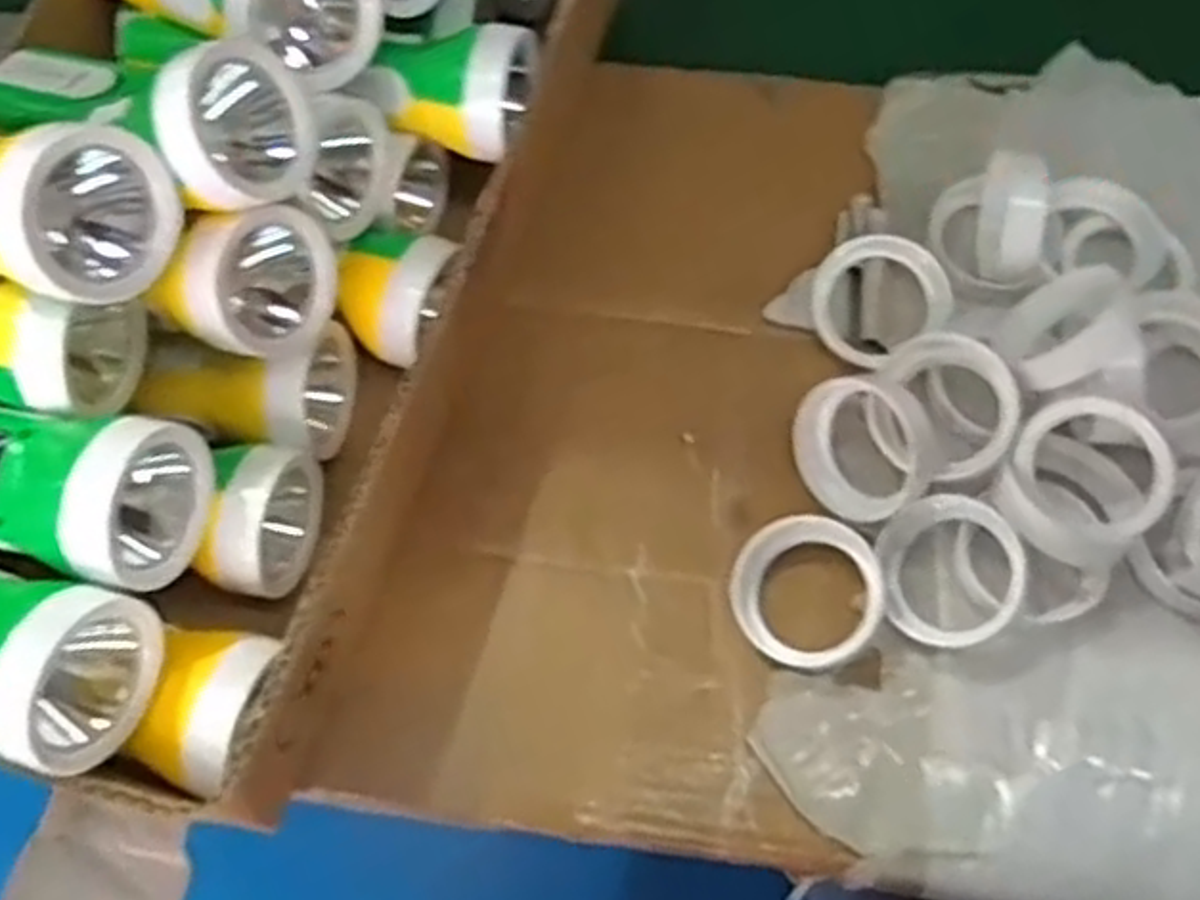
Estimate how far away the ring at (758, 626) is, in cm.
42.3
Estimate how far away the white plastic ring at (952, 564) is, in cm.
42.1
